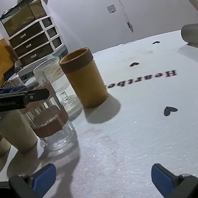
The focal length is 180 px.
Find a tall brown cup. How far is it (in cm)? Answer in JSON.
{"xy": [84, 80], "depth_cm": 36.2}
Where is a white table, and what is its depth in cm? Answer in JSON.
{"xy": [185, 111], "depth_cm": 27.6}
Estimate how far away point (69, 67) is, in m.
0.343
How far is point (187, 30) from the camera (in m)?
0.429
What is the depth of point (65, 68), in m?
0.347
